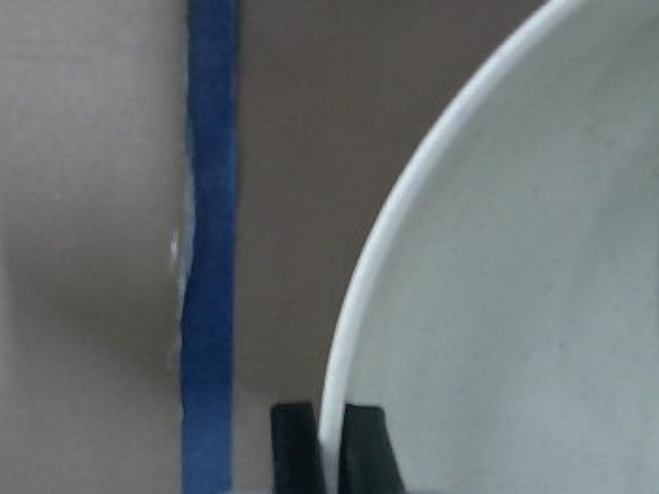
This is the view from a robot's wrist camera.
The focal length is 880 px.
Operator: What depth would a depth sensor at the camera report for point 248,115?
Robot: I'd say 6.1 inches.
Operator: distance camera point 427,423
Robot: Point 427,423 sits about 7.0 inches away.
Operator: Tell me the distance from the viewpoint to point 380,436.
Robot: Looks like 5.5 inches.
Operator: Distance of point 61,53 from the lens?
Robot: About 5.7 inches from the camera.
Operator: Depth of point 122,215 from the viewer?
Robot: The camera is 6.1 inches from point 122,215.
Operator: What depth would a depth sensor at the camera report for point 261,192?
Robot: Roughly 6.3 inches from the viewpoint.
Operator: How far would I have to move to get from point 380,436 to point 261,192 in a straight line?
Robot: Just about 1.9 inches.
